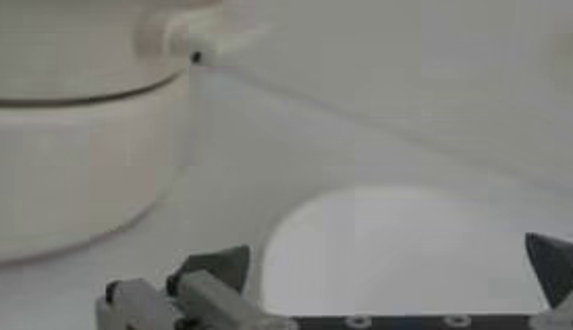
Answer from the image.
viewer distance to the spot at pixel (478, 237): 0.49 m.
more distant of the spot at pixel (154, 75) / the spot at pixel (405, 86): The spot at pixel (405, 86).
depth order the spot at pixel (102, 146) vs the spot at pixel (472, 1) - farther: The spot at pixel (472, 1).
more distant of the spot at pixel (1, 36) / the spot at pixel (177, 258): The spot at pixel (177, 258).
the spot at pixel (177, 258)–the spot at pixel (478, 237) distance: 0.22 m.
